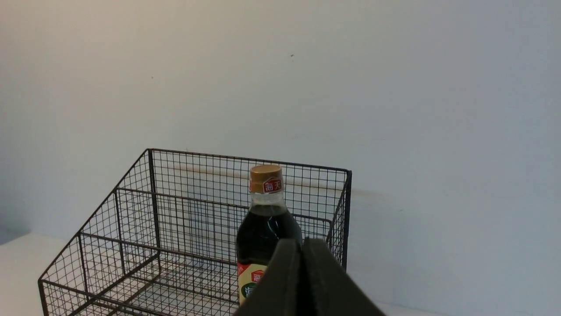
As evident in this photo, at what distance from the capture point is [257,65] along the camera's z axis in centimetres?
62.6

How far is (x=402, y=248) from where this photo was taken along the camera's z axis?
0.64 metres

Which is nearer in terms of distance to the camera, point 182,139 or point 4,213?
point 182,139

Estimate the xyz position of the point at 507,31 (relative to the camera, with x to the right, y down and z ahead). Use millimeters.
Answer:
(274, -168, 501)

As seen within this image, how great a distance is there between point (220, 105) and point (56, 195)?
481 millimetres

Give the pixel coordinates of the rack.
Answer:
(245,162)

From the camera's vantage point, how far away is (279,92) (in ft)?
2.06

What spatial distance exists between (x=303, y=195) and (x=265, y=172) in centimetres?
27.5

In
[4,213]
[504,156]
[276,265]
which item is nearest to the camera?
[276,265]

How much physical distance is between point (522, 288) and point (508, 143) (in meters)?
0.22

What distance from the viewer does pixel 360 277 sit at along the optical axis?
26.75 inches

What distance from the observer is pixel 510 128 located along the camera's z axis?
0.53 metres

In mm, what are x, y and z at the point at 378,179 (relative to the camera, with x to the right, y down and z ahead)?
(140, 23, 616)

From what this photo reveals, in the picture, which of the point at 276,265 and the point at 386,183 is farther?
the point at 386,183

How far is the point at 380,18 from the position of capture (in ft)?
1.79

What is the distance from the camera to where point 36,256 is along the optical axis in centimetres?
84.9

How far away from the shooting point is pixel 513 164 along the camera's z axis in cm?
54.4

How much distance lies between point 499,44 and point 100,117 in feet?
2.25
